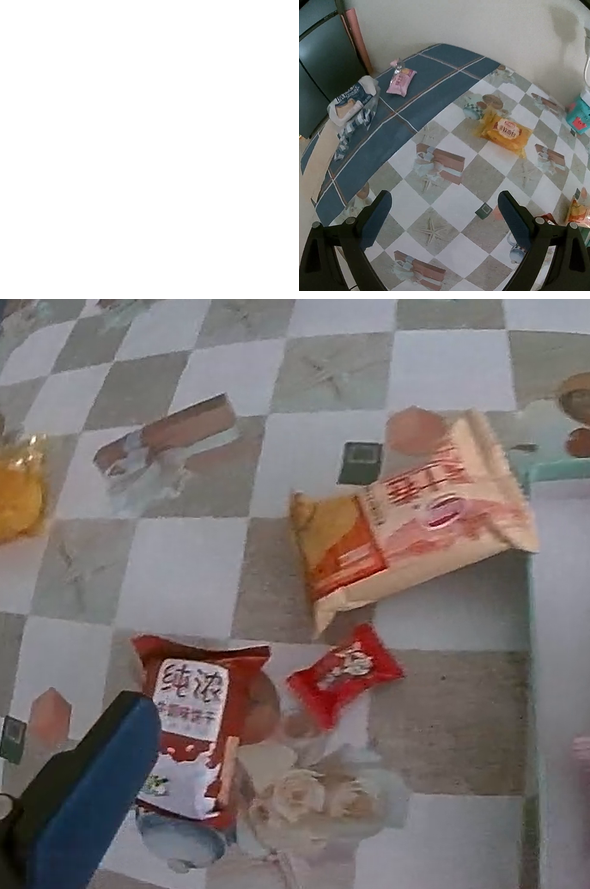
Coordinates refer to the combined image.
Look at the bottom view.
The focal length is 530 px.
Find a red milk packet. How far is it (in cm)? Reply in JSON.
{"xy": [194, 723], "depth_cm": 19.6}
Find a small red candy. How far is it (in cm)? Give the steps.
Position in the image: (344, 675)
Opposite edges: (302, 708), (386, 648)
Apparent size = √((386 - 302)² + (708 - 648)²) = 103 px
Physical size ≈ 4.3 cm
Distance from the camera = focal length · physical size / apparent size = 530 · 4.3 / 103 = 22.1 cm
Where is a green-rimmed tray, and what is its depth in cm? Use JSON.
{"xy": [543, 709], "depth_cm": 20.1}
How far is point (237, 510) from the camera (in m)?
0.261
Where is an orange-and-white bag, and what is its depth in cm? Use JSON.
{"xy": [409, 529], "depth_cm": 19.8}
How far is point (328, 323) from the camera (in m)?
0.308
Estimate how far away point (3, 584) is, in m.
0.265
